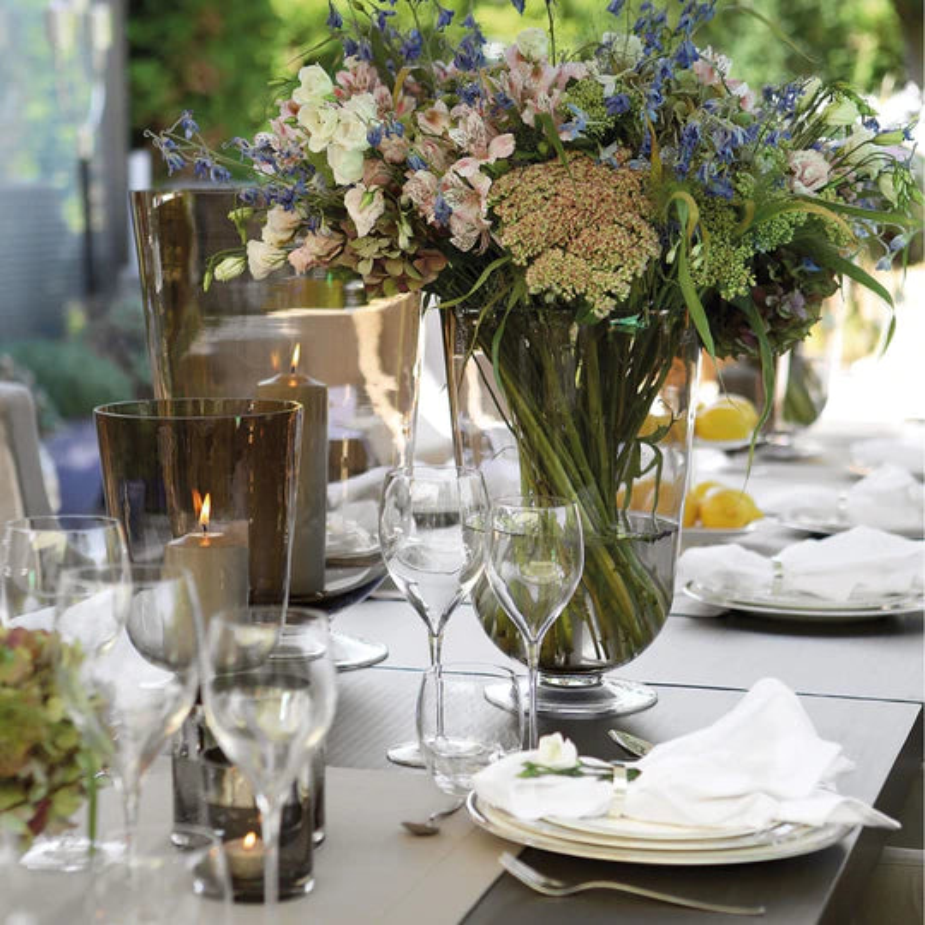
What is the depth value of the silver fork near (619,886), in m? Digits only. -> 1.74
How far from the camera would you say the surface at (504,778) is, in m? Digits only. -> 1.85
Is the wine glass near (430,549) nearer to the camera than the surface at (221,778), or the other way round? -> surface at (221,778)
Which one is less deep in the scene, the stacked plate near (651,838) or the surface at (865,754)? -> stacked plate near (651,838)
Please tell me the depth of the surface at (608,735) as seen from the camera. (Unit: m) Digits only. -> 2.12
